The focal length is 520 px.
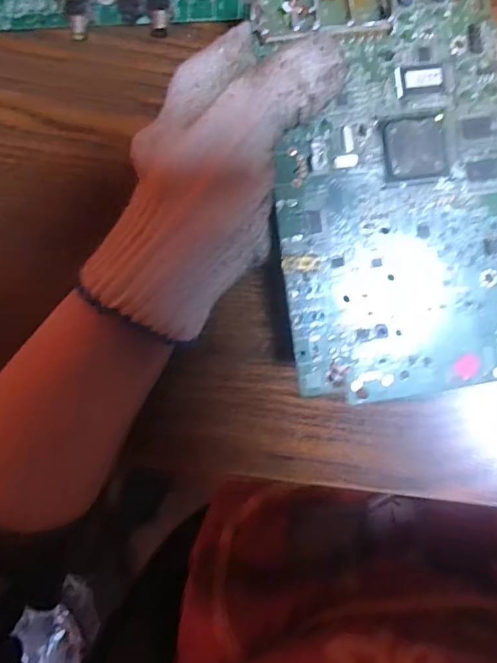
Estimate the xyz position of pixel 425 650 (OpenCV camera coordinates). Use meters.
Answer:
(0.098, 0.169, 0.303)

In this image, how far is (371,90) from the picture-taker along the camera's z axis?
0.198 metres

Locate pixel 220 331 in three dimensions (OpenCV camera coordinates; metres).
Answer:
(-0.012, -0.002, 0.270)

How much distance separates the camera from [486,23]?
0.190 meters

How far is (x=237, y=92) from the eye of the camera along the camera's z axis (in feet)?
0.603

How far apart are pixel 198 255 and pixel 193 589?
358mm

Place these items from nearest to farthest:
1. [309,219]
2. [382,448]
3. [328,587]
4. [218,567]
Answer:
[309,219] < [382,448] < [328,587] < [218,567]

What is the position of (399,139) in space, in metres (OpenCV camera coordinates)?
(0.062, -0.079, 0.199)

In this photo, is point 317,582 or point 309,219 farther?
point 317,582

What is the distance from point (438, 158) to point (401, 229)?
0.110ft

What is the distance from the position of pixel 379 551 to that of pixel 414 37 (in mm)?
379

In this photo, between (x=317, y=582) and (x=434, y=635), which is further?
(x=317, y=582)

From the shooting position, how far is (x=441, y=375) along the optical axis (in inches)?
8.57

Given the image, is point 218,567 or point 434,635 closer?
point 434,635

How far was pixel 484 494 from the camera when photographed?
0.821ft

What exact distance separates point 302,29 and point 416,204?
0.277 feet

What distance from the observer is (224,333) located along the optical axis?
270 millimetres

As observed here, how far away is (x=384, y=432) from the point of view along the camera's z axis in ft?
0.849

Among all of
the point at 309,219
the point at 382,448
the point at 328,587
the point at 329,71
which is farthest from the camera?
the point at 328,587

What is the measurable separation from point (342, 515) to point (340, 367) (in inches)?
10.79

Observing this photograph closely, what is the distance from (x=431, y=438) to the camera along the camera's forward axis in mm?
255

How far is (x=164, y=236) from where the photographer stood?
197 mm

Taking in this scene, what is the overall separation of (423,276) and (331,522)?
0.295m
